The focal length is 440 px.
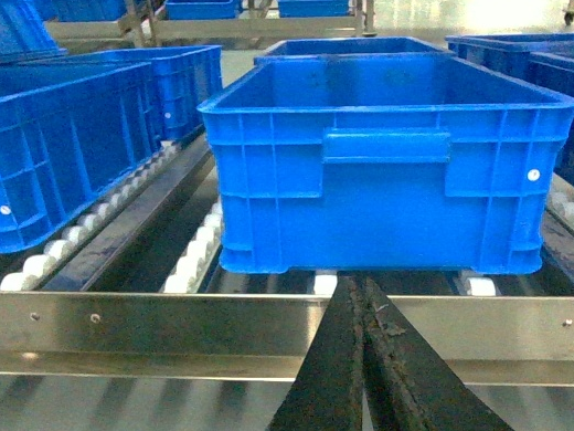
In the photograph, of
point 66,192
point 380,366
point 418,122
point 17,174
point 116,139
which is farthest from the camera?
point 116,139

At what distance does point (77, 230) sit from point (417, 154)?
42.7 centimetres

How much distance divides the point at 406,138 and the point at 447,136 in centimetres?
3.3

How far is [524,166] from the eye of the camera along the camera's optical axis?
364 mm

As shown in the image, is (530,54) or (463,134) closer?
(463,134)

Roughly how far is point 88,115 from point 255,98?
22.6 centimetres

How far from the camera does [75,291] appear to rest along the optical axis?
39.6cm

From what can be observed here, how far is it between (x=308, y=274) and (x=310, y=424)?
0.388 metres

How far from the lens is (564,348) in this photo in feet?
1.215

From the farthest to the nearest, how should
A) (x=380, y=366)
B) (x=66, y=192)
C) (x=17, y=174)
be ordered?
(x=66, y=192), (x=17, y=174), (x=380, y=366)

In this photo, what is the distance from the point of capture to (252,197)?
39.7cm

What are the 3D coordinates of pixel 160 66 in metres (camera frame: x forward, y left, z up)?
(0.828, 0.235, 0.278)

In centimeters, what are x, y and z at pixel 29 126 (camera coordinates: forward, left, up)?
(48.5, 27.7, 9.6)

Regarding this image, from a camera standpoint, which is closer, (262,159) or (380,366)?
(380,366)

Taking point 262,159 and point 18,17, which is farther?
point 18,17

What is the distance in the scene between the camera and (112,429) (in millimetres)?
674

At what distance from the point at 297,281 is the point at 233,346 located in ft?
0.316

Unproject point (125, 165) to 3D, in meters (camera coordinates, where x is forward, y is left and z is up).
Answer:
(0.721, 0.259, 0.081)

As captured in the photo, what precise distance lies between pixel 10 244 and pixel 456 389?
535 mm

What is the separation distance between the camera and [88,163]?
0.612 metres

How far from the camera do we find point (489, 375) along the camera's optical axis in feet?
1.265

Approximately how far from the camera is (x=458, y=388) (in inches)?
2.50

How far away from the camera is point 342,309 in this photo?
86 millimetres
